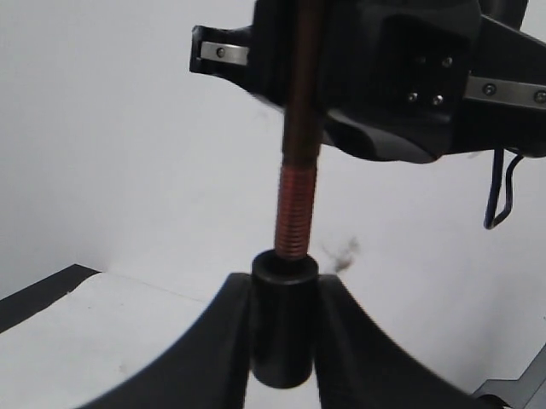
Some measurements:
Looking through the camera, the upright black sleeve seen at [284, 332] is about 104 millimetres away.
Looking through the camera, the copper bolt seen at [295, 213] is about 101 millimetres away.
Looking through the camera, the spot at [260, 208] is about 733 millimetres away.
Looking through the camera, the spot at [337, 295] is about 100 millimetres away.
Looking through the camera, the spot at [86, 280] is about 800 millimetres away.
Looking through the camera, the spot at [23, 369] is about 555 millimetres away.
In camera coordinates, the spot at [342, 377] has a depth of 77 millimetres.
